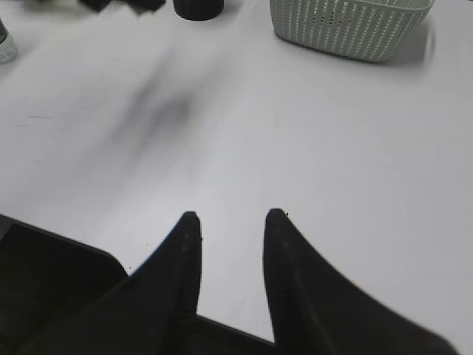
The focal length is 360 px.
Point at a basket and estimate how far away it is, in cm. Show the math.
Position in the image: (347, 26)
Edge pixels: (274, 31), (412, 31)
Size in the image = 412 - 274 = 138 px
True size ≈ 16.9 cm
Depth = focal length * true size / size in the image = 360 * 16.9 / 138 = 44.1 cm
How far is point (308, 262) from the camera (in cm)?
8.6
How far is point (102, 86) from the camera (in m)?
0.441
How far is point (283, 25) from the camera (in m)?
0.474
